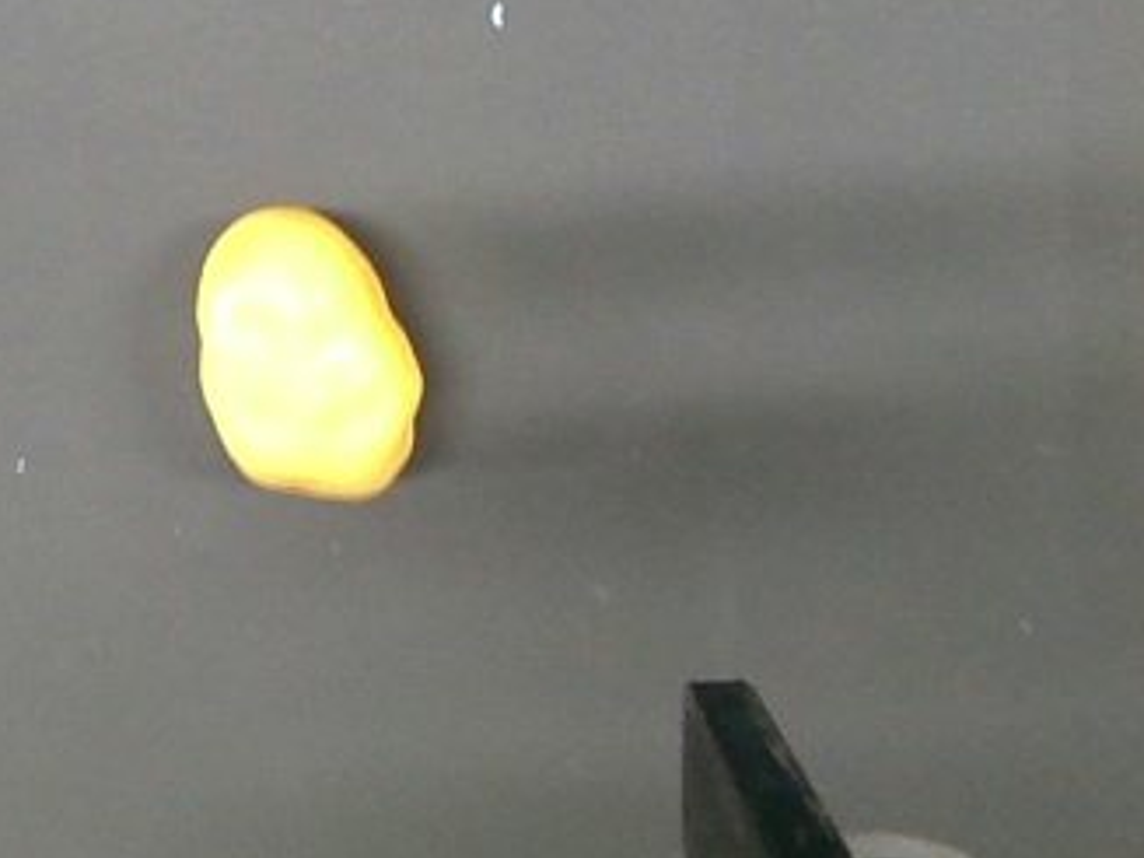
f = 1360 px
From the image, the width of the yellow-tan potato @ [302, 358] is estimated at 7 cm.
